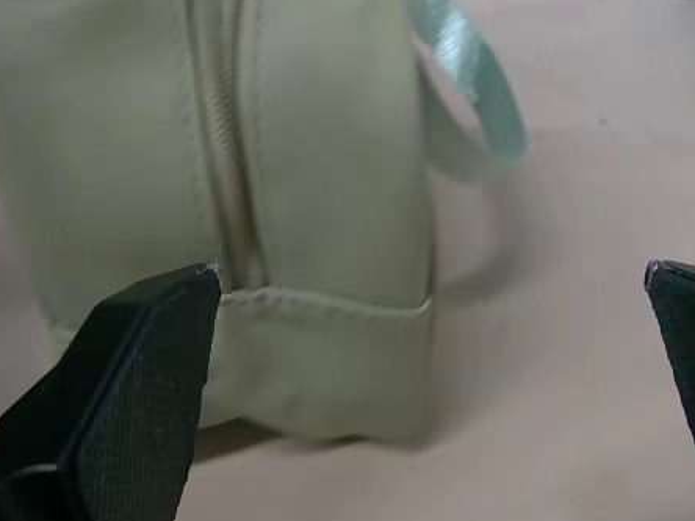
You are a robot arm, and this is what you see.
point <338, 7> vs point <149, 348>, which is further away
point <338, 7>

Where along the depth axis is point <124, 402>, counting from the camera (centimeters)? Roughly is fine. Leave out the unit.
7

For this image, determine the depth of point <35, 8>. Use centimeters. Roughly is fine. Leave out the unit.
13

